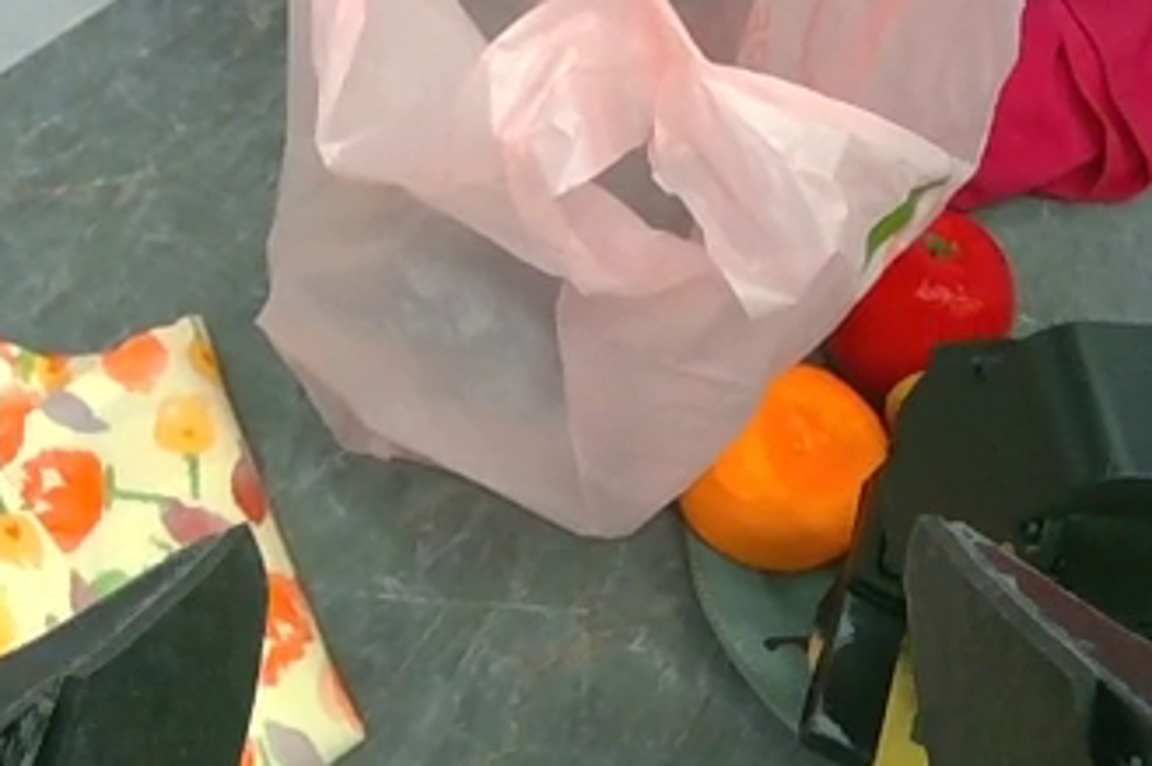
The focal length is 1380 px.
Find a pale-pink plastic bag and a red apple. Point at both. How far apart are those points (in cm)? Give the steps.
Pale-pink plastic bag: pixel (611, 71), depth ≈ 35.1 cm
Red apple: pixel (933, 295), depth ≈ 52.9 cm
Gap in the image plane ≈ 13.4 cm
Depth gap = 52.9 − 35.1 = 17.8 cm
Straight-line distance = √(gap in the image plane² + depth gap²) = √(13.4² + 17.8²) = 22.3 cm
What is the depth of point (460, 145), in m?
0.364
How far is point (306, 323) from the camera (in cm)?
53.8
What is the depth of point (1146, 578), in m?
0.284
